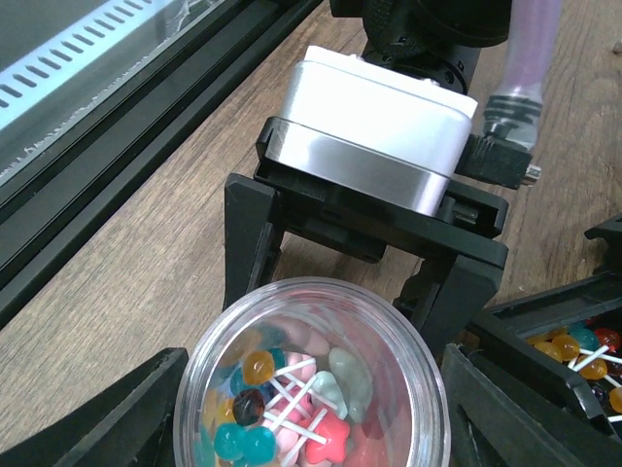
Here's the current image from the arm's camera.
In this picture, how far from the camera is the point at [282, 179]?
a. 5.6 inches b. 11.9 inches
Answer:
a
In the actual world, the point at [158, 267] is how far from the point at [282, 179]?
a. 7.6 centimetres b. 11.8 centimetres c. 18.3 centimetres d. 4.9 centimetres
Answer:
b
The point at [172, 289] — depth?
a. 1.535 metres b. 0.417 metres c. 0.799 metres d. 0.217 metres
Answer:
d
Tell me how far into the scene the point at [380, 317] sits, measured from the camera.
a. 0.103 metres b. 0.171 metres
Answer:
a
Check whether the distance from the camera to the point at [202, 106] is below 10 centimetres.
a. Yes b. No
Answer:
b
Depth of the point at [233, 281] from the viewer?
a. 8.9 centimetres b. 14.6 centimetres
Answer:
b
